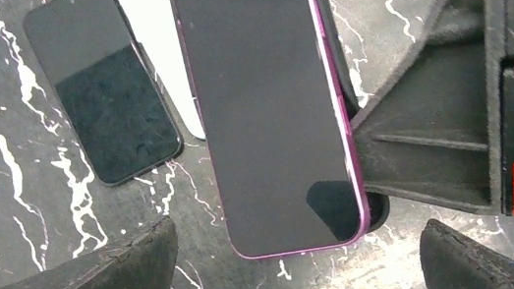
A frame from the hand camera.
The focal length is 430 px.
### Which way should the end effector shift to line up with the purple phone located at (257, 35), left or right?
left

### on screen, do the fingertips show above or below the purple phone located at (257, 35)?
below

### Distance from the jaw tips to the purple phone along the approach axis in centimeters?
8.0 cm

